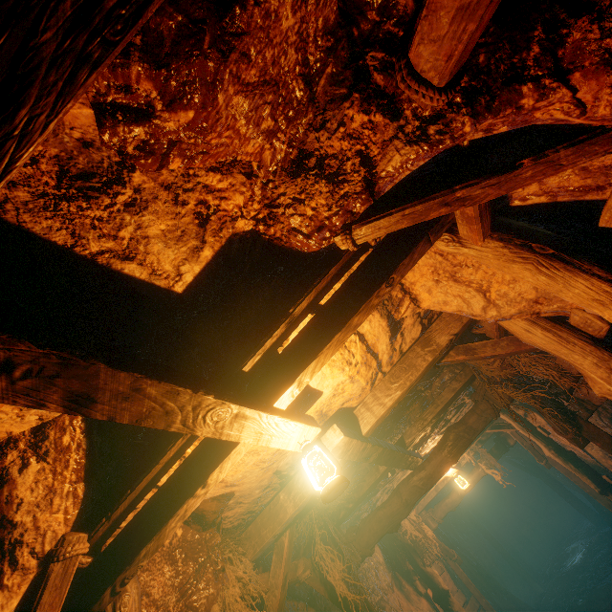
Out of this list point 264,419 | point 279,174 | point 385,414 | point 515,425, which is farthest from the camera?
point 515,425

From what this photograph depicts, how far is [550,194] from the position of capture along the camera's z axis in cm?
187

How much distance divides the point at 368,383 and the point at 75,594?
3.00 meters

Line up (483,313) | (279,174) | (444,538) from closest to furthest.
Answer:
(279,174), (483,313), (444,538)

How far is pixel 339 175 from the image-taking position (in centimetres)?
165

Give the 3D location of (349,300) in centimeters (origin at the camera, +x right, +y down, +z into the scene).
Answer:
(31, -4, 221)

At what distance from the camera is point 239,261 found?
195cm

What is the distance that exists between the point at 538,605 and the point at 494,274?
17.5 meters

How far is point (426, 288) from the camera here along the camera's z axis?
303 centimetres

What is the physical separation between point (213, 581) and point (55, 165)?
390 centimetres

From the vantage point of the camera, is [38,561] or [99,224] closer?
[99,224]

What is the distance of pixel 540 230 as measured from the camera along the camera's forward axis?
6.44 ft

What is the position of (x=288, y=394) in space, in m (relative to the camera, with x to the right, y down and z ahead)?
(-0.13, 0.63, 2.19)

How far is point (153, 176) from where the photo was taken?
4.55 ft

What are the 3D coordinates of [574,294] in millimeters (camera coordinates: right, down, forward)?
(1573, -70, 1795)

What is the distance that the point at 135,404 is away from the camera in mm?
1434

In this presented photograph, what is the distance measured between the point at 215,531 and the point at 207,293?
9.81ft

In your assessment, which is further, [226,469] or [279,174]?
[226,469]

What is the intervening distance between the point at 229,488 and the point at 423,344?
2.61m

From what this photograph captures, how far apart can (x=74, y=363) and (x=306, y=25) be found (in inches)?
63.6

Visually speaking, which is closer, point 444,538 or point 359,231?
point 359,231

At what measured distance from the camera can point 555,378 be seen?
3311mm

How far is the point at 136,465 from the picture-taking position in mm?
2139
